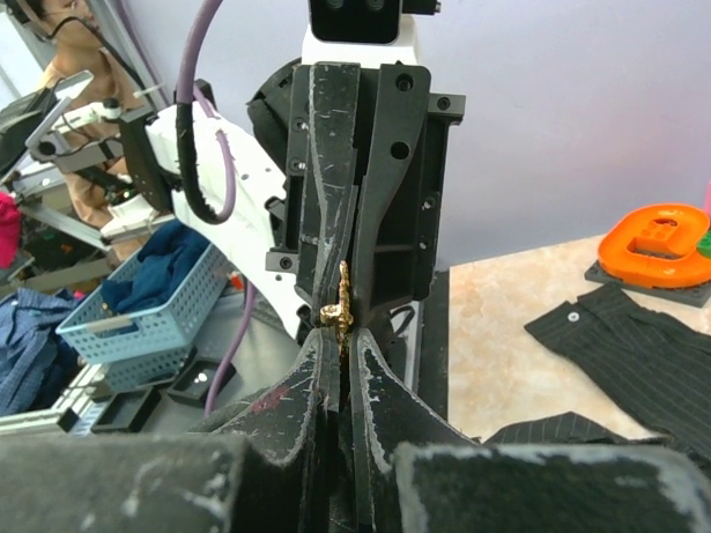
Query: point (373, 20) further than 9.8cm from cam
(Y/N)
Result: Y
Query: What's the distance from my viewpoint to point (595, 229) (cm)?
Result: 73.0
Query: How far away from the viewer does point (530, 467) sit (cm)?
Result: 3.2
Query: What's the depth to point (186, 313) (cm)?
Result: 77.9
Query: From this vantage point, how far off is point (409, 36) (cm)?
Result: 23.1
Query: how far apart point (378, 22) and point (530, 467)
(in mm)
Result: 227
